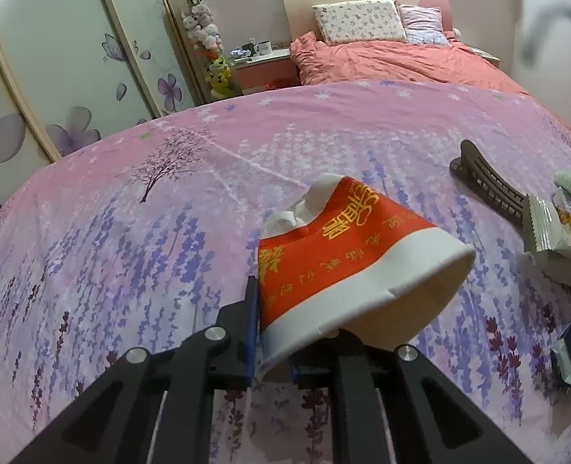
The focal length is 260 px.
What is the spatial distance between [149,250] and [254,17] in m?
2.157

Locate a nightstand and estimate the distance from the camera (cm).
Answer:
(259, 62), 153.5 cm

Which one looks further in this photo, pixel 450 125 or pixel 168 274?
pixel 450 125

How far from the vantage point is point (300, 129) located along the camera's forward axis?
0.805 ft

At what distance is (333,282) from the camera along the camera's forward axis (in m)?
0.079

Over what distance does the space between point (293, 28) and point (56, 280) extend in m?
2.114

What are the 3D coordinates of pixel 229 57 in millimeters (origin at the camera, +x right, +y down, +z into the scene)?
(-425, -1376, 1650)

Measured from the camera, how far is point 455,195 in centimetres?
16.0

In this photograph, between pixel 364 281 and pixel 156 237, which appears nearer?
pixel 364 281

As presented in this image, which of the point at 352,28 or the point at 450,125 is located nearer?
the point at 450,125

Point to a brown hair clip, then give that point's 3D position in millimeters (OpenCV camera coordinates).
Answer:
(484, 179), at (150, -37, 147)

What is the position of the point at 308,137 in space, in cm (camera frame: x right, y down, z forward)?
(2.3, -9.0, 23.4)

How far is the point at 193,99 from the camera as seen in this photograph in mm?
1850

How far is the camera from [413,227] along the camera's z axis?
0.081 m

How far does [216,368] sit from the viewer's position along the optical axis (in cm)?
6.4

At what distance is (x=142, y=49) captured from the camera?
1062 mm

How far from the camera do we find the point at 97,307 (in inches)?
5.87

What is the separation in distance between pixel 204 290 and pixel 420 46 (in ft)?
6.777

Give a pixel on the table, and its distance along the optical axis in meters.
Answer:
[105,242], 0.193 meters

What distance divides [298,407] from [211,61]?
218.0 cm
